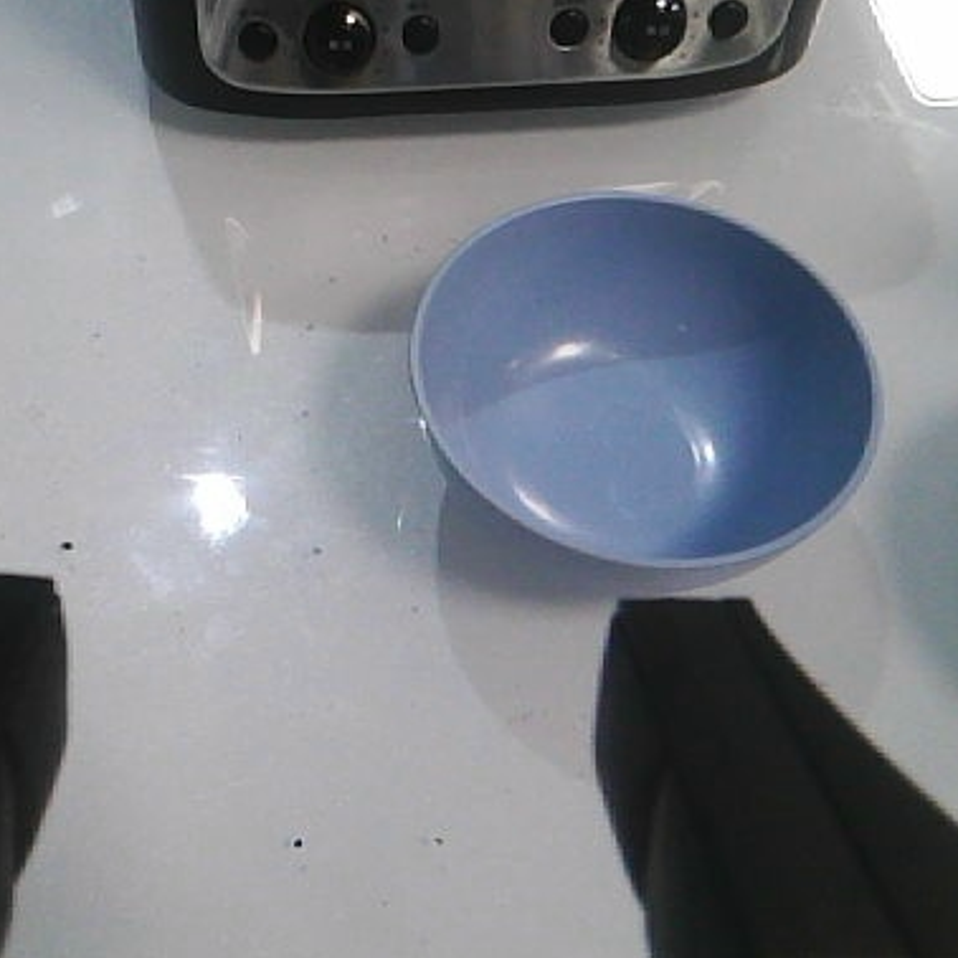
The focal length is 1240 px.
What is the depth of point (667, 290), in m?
0.413
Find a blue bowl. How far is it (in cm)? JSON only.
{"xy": [650, 376], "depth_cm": 41.8}
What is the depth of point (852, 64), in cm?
52.3
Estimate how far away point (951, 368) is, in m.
0.432
